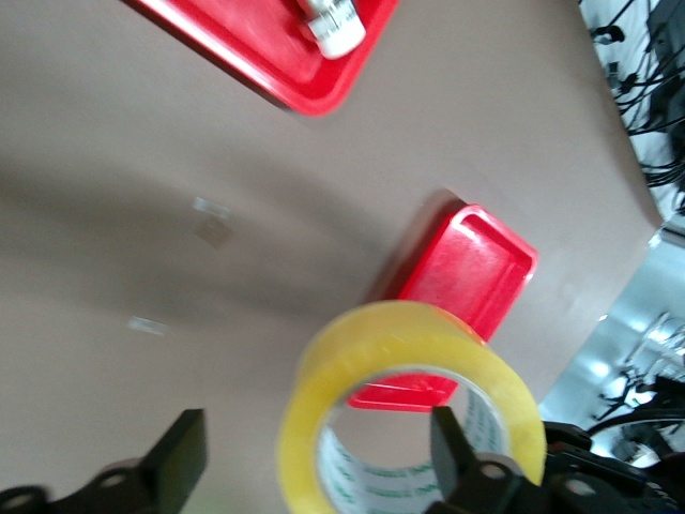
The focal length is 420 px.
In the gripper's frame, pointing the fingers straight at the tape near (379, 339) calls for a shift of 2.6 cm right and 2.4 cm up.
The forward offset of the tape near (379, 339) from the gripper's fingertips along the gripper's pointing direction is 2.7 cm.
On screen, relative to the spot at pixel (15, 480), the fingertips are higher.
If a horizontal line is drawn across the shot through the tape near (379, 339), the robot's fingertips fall below it.
